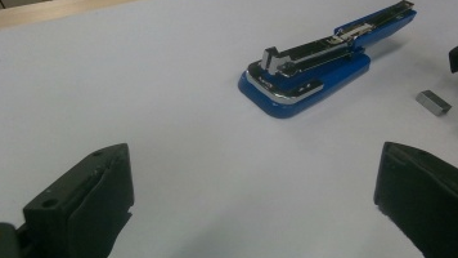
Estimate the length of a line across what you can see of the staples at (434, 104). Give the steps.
Real span ~ 2.7 cm
Edges: (420, 93), (446, 113)
Apparent span = sqrt((446 - 420)**2 + (113 - 93)**2) = 33 px
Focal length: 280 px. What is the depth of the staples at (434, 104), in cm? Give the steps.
Distance = focal length * real span / apparent span = 280 * 2.7 / 33 = 22.9 cm
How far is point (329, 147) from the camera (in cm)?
20.2
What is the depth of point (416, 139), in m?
0.215
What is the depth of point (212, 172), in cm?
17.9
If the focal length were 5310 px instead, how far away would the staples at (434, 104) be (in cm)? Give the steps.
Distance = focal length * real span / apparent span = 5310 * 2.7 / 33 = 434.5 cm
